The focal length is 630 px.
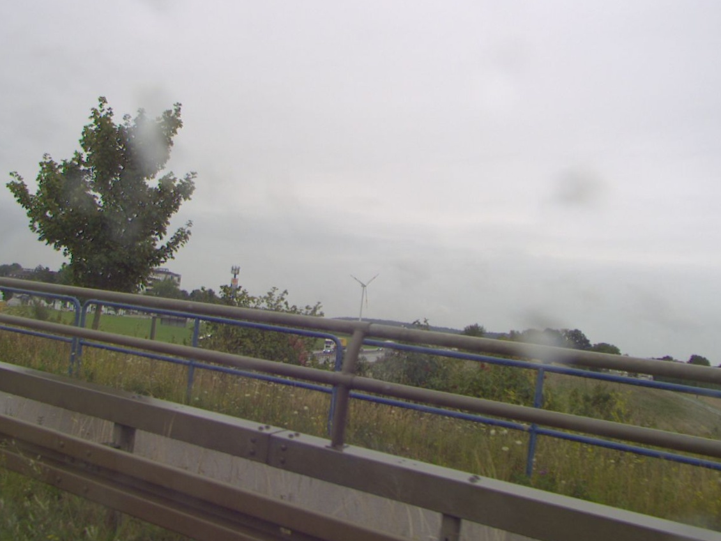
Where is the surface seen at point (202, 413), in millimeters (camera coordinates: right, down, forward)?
(-1916, 1665, 7397)

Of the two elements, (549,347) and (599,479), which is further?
(599,479)

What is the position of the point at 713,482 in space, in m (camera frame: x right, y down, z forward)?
(3.36, 1.96, 6.21)

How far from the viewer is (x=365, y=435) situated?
6919 mm

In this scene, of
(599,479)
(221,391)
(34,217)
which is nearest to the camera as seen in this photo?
(599,479)

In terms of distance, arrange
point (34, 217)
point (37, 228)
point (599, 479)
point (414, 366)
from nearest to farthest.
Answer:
point (599, 479), point (414, 366), point (37, 228), point (34, 217)

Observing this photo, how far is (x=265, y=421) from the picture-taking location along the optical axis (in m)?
7.01

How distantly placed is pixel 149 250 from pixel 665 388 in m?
12.7

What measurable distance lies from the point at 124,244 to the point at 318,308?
588cm

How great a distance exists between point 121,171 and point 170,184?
1.29 m

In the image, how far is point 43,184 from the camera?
45.9ft

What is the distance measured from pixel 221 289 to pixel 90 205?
16.9ft

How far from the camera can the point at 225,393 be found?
822cm

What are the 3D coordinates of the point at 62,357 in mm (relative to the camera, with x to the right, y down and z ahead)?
(-4895, 1362, 9913)

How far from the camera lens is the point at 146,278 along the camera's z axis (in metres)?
15.9

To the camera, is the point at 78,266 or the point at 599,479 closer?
the point at 599,479

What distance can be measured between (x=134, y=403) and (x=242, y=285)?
4707mm

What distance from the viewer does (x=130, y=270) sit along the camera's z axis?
14860mm

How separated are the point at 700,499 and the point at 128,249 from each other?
12861mm

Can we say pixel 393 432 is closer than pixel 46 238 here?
Yes

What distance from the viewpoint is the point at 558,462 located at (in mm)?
5937

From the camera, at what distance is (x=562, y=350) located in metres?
2.65

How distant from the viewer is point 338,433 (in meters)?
6.93
